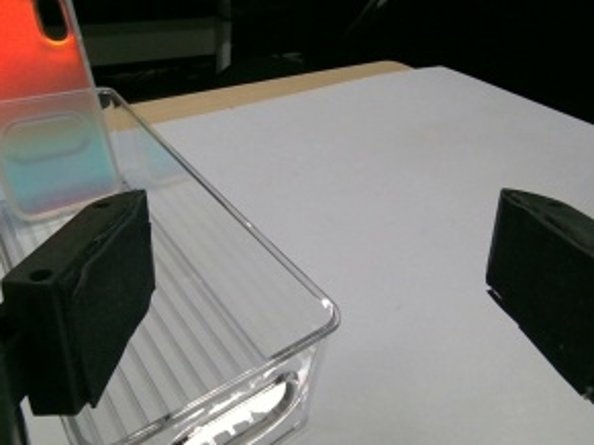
1. For this image, determine the depth of pixel 86,196. (in cm) Format: JSON
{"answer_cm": 32.4}
2. For this image, determine the depth of pixel 309,260. (in cm) Format: JSON
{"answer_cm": 30.6}
3. For this image, determine the depth of pixel 421,245. (in cm) Format: JSON
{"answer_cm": 33.3}
4. For this image, determine the depth of pixel 60,274. (in cm) Format: JSON
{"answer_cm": 6.9}
5. For this image, determine the depth of pixel 531,360. (in cm) Format: JSON
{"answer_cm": 26.0}
6. For this image, determine the depth of pixel 588,333. (in cm) Format: JSON
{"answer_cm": 7.5}
7. What distance separates pixel 397,392 from the camera, in cm? Format: JSON
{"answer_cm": 23.3}
